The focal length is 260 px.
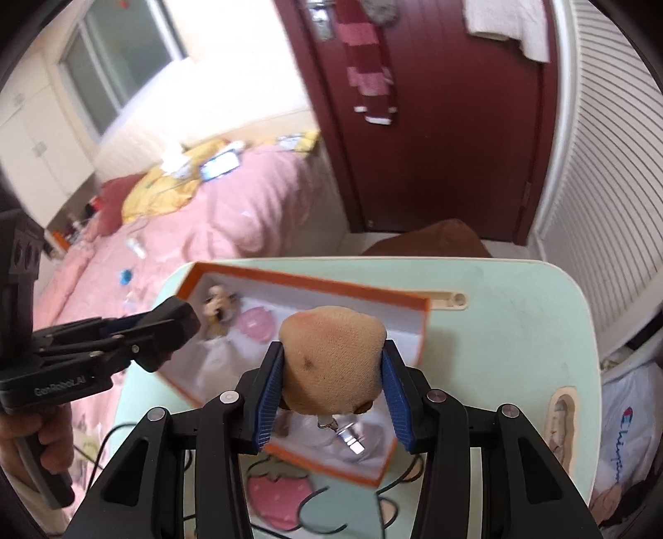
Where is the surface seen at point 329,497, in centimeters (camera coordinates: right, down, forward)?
(-0.1, 17.0, 15.0)

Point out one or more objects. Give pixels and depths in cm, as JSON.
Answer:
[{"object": "small metal clip", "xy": [350, 440], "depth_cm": 17.4}, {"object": "tan plush toy", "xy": [332, 357], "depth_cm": 10.2}]

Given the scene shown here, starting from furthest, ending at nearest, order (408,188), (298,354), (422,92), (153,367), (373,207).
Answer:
(373,207)
(408,188)
(422,92)
(153,367)
(298,354)

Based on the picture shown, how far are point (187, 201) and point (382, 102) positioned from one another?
0.697 metres

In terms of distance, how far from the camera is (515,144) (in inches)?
21.65

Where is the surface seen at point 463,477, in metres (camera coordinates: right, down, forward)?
(0.032, 0.047, 0.042)

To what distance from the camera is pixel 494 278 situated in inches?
8.57

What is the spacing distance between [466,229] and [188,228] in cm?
79.6

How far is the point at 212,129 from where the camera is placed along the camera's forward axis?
82.9 centimetres

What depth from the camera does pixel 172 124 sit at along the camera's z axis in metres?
0.824

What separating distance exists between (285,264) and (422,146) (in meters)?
0.669

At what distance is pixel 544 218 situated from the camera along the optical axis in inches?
25.90

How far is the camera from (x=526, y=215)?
71.5 cm

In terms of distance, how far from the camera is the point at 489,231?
0.860 metres

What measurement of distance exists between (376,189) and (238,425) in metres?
0.941

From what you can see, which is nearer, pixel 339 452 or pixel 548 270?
pixel 339 452

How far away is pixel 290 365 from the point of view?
105mm

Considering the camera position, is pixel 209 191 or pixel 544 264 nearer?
pixel 544 264
